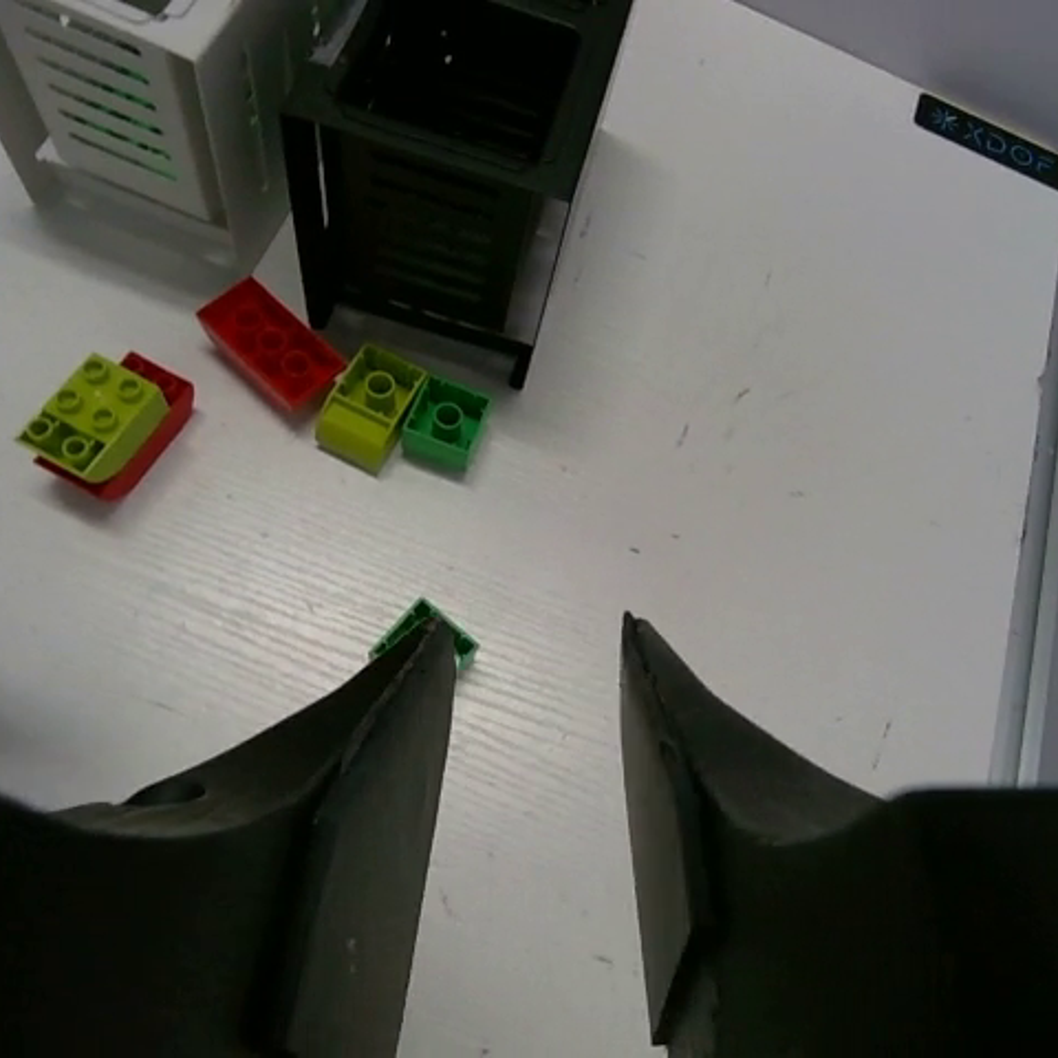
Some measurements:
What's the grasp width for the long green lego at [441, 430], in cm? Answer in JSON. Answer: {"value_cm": 3.3}
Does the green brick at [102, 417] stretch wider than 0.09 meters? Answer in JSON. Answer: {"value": false}
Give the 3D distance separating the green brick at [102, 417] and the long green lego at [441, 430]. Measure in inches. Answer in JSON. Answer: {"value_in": 5.4}
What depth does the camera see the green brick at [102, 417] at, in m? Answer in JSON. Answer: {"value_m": 0.341}
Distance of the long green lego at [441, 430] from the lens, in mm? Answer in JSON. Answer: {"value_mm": 386}
